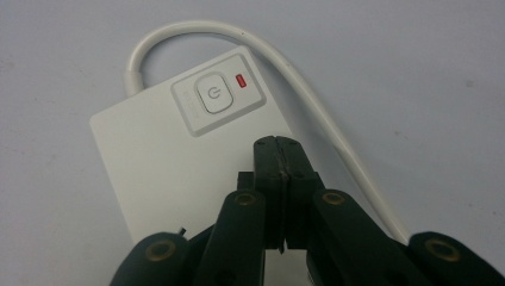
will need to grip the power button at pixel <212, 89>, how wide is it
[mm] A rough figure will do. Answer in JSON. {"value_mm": 13}
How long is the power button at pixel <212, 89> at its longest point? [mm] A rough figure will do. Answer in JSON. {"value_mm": 18}
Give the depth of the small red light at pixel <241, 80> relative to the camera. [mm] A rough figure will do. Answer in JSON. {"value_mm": 121}
